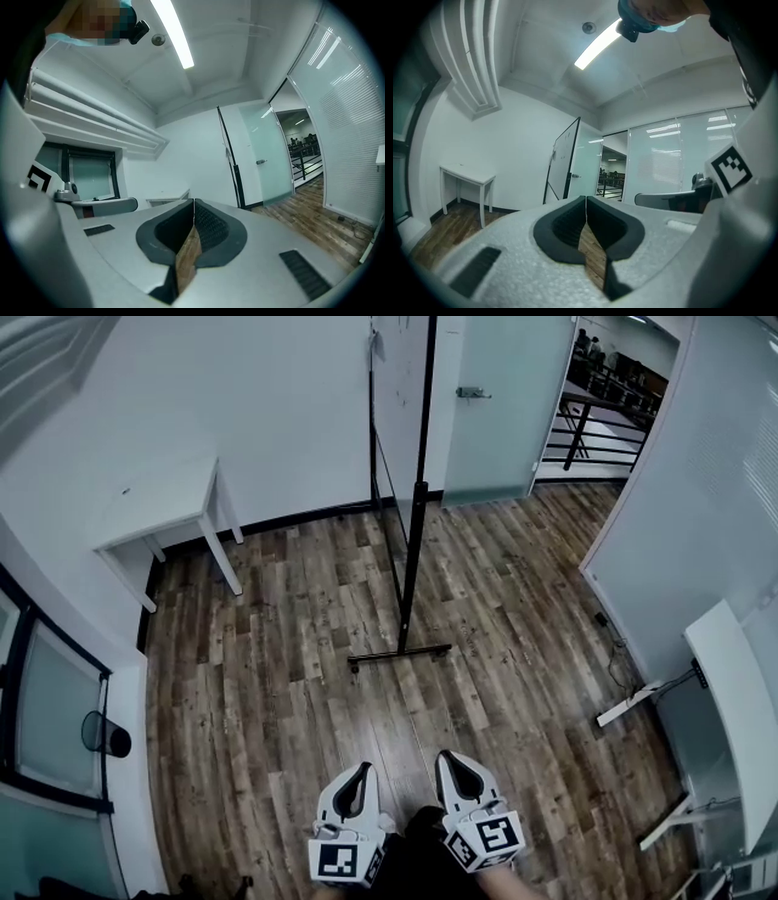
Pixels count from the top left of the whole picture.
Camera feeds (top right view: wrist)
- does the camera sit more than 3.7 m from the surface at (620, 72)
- no
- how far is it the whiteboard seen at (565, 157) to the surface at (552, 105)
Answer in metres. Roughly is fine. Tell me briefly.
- The straight-line distance between the whiteboard seen at (565, 157) and the surface at (552, 105) is 1.8 m.
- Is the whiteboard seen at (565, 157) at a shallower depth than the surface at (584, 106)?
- yes
